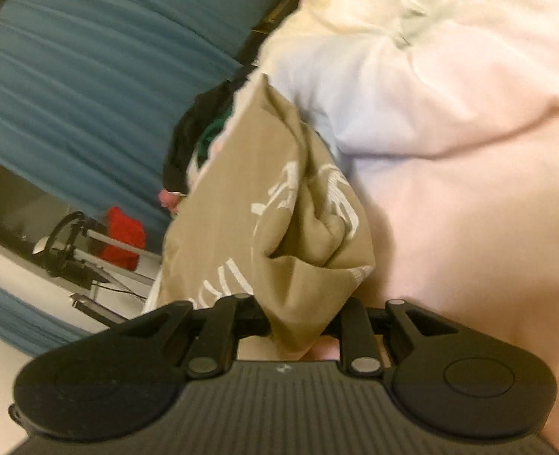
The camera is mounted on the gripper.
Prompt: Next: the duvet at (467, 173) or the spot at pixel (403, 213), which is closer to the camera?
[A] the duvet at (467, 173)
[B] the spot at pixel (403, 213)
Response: A

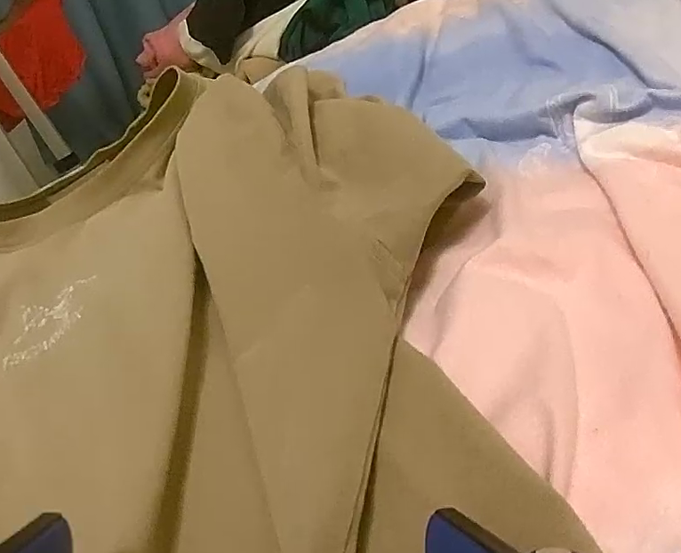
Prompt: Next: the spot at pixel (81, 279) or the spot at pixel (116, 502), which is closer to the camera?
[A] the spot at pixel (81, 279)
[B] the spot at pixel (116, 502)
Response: B

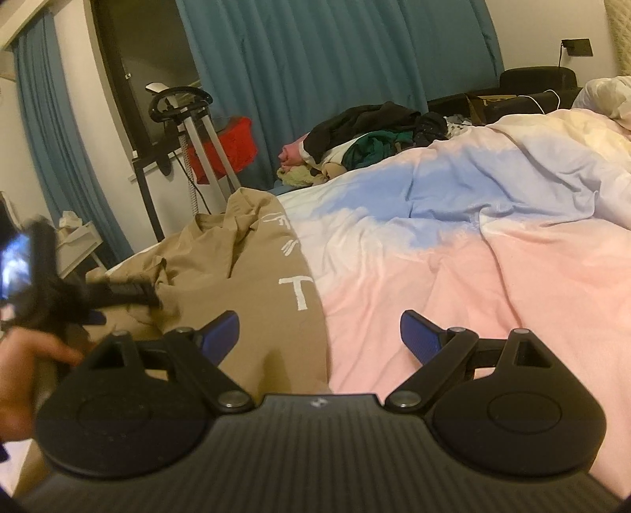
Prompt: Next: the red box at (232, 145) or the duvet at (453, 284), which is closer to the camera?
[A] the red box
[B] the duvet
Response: B

